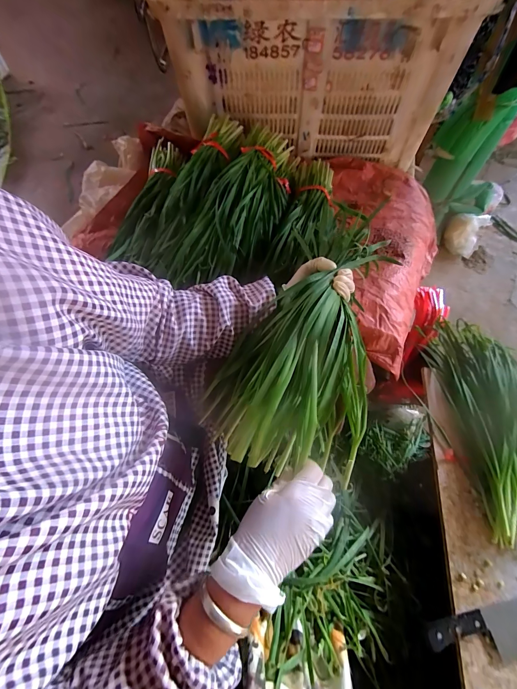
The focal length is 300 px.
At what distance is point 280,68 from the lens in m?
0.627

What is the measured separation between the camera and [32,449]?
20.6 cm

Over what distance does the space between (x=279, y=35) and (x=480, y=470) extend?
0.915 metres

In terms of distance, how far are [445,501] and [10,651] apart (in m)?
0.628

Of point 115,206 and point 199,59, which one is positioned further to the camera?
point 115,206

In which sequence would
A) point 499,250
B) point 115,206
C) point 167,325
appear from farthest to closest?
point 499,250 → point 115,206 → point 167,325

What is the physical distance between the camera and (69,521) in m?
0.190

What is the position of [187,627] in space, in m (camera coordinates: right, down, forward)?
(-0.063, 0.252, 0.263)

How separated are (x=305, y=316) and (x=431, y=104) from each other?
0.685 meters

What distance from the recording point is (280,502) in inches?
11.96

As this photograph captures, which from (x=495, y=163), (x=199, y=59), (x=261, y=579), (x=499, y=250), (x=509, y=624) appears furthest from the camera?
(x=495, y=163)

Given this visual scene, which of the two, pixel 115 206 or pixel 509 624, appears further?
pixel 115 206

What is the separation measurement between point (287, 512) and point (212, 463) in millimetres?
192

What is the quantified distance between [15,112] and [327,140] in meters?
2.006

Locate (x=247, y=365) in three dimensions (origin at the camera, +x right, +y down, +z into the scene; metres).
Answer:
(-0.017, 0.032, 0.447)

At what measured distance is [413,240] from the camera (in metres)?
0.693

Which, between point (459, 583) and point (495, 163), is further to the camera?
point (495, 163)

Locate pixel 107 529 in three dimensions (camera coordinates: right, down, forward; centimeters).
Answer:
(-12.5, 15.4, 24.5)

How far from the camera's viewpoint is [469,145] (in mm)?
946

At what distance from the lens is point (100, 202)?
0.715 metres

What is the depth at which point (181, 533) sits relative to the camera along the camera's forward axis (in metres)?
0.443

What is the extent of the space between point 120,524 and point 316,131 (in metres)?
0.899

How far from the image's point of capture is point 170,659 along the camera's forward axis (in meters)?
0.253
